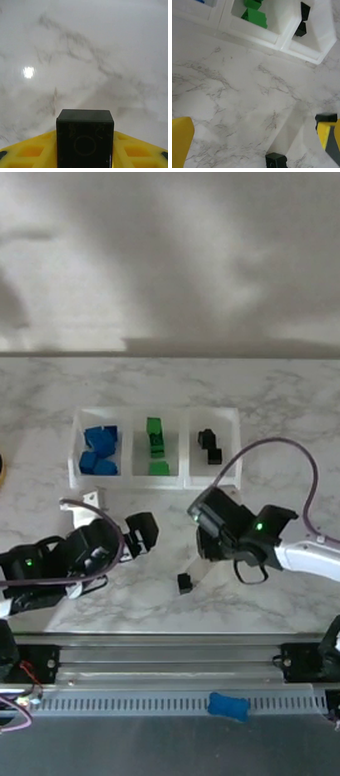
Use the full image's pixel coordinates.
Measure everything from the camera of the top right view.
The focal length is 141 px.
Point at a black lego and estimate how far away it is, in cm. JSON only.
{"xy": [276, 161], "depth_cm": 21.3}
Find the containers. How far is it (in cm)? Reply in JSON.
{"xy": [309, 56], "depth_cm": 31.2}
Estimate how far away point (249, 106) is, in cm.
24.6
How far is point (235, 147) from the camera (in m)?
0.216
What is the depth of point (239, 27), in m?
0.226
